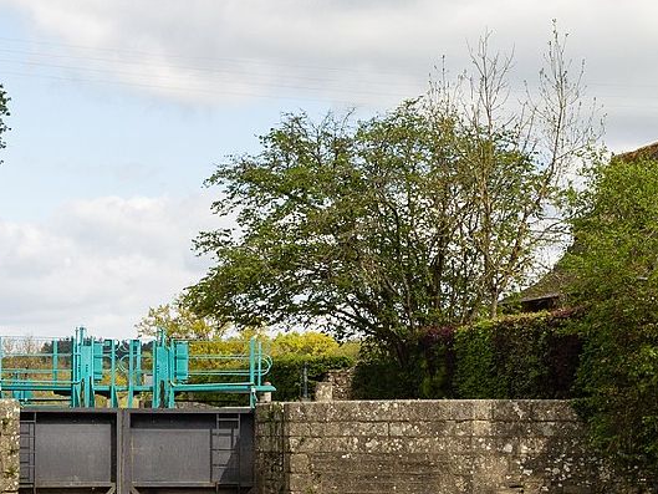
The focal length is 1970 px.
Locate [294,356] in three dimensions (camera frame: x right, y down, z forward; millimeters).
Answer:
(-569, 1798, 32361)

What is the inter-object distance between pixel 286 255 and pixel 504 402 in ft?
25.4

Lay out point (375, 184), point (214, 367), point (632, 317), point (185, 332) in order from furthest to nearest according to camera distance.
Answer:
1. point (185, 332)
2. point (214, 367)
3. point (375, 184)
4. point (632, 317)

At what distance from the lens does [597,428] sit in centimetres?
1992

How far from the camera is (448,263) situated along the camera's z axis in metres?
27.0

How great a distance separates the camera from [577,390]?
20.3m

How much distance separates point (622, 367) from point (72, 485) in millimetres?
6269

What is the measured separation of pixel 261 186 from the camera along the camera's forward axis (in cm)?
2874

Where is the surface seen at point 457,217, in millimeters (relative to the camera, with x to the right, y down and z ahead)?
(1746, -406, 26769)

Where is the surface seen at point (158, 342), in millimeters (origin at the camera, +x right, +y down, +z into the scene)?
(-2042, 1149, 23668)

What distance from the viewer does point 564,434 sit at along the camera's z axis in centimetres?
2021

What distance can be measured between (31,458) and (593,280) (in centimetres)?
653

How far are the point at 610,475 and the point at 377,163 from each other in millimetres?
8547

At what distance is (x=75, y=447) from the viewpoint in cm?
2163

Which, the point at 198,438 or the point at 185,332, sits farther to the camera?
the point at 185,332

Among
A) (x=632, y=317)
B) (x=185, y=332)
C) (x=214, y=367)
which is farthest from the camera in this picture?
(x=185, y=332)

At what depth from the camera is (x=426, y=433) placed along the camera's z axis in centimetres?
2017

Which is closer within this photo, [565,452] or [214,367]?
[565,452]

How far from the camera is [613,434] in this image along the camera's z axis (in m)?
19.9

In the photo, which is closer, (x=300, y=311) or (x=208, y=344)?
(x=300, y=311)

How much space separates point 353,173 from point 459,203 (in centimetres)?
167

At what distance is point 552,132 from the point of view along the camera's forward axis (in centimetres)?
2681

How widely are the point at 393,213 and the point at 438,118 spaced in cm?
153
